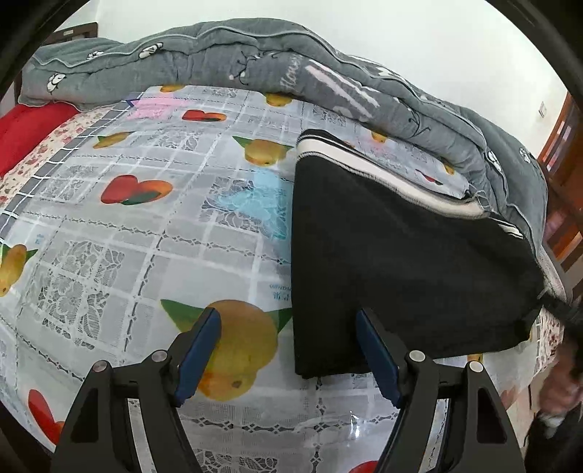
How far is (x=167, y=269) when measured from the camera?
0.14 m

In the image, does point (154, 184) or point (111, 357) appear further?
point (154, 184)

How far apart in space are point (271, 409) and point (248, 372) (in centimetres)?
2.7

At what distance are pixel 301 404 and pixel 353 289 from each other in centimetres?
8.1

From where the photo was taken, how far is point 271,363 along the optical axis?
0.405ft

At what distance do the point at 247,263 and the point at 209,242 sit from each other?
3.5 centimetres

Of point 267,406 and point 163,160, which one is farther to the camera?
point 163,160

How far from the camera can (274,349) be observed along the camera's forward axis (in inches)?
5.10

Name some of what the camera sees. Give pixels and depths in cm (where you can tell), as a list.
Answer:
- red pillow (26, 127)
- glossy fruit-printed grey checked cover (120, 233): 14.7 cm
- plain white wall (418, 47)
- rumpled grey quilt (226, 61)

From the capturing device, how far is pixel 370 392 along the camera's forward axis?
12.2 centimetres

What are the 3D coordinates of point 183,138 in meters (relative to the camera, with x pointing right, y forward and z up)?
(-0.144, 0.256, 0.157)

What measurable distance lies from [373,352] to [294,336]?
0.184 ft

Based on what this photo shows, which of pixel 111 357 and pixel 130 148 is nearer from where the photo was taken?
pixel 111 357

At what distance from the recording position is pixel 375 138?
17.27 inches

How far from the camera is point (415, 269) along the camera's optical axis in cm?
15.9

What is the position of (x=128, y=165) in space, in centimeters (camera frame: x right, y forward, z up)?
(-18.7, 20.0, 10.2)

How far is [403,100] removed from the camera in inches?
15.14

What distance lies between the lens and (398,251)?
0.17m
